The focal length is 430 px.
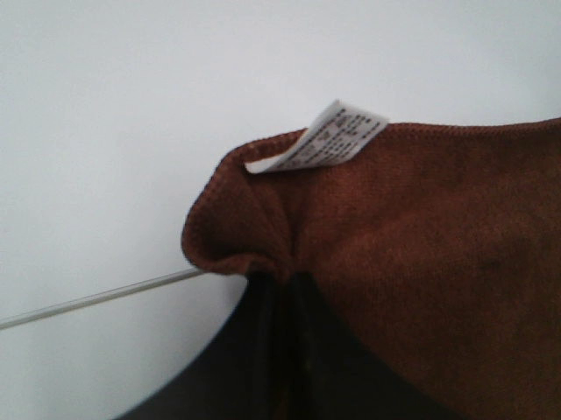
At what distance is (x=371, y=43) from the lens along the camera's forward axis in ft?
1.031

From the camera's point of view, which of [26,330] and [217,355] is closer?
[217,355]

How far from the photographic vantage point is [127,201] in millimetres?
228

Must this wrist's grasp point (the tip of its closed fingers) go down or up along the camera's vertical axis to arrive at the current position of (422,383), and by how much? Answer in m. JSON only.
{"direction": "down", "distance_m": 0.042}

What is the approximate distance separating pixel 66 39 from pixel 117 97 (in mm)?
66

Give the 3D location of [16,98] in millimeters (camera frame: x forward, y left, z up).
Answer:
(262, 158, 56)

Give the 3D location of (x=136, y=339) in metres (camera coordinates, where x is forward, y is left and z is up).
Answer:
(0.187, 0.061, -0.064)

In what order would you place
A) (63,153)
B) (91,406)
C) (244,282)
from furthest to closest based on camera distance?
(63,153), (244,282), (91,406)

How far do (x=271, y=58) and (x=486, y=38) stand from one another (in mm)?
163

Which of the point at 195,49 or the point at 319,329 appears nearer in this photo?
the point at 319,329

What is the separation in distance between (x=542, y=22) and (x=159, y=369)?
361mm

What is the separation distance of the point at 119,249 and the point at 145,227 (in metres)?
0.016

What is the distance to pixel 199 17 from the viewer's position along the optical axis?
31.5cm

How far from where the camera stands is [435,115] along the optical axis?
0.280 m

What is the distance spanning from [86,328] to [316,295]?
130mm

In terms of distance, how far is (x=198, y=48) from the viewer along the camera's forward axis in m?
0.298

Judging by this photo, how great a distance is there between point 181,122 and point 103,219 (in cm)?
7.5

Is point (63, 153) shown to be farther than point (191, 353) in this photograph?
Yes

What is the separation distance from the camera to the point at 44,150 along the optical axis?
243 millimetres

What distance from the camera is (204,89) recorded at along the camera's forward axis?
0.278 metres

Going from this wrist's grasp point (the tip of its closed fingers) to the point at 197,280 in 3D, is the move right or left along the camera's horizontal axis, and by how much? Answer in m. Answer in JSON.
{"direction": "left", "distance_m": 0.038}

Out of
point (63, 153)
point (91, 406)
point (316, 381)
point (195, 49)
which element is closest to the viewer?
point (316, 381)

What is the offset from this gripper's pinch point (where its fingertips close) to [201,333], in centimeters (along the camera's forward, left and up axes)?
(6.9, 3.4, -3.1)

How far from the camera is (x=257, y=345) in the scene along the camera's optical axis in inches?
3.18

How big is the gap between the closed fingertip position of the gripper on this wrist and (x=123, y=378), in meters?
0.095

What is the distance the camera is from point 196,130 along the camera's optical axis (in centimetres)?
25.9

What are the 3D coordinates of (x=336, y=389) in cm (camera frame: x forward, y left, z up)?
(6.6, -0.9, -3.0)
